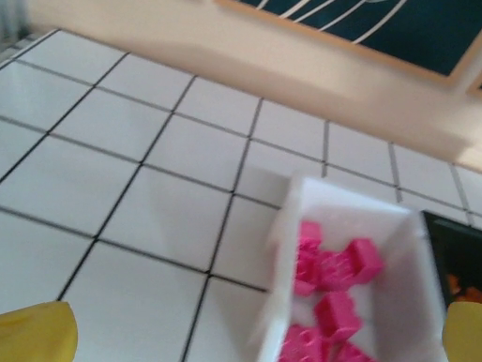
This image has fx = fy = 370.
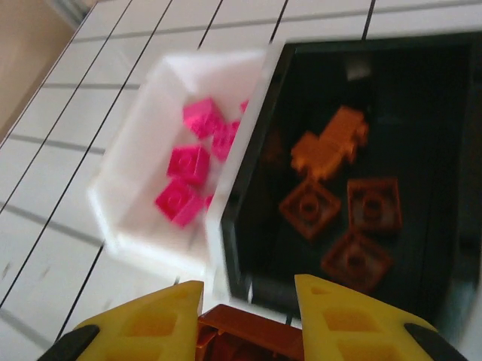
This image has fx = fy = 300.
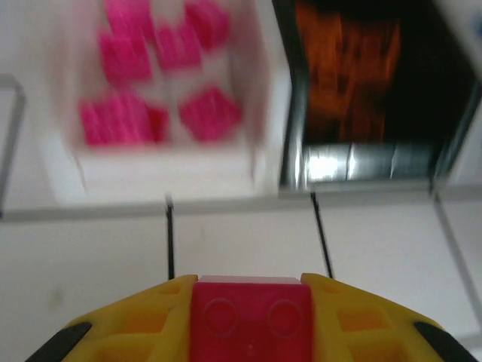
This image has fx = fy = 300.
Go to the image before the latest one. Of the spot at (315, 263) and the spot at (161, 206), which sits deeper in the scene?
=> the spot at (161, 206)
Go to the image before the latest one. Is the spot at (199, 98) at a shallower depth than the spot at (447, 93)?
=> no
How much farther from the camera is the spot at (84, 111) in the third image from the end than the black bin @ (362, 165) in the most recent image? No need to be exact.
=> 0.24 m
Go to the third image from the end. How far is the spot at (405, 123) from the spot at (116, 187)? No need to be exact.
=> 0.40 m
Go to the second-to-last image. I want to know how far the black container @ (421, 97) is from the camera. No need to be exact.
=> 0.20 m
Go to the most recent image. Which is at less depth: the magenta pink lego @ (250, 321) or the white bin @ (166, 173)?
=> the magenta pink lego
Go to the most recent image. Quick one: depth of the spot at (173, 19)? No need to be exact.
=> 0.25 m
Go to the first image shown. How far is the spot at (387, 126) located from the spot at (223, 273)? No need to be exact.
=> 0.35 m
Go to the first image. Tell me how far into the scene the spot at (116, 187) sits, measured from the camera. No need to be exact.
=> 0.36 m
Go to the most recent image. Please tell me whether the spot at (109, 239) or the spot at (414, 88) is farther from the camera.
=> the spot at (414, 88)
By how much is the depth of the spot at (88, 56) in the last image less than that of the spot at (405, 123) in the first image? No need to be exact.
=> 0.33 m
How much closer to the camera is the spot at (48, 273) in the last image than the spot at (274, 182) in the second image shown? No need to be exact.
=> 0.04 m
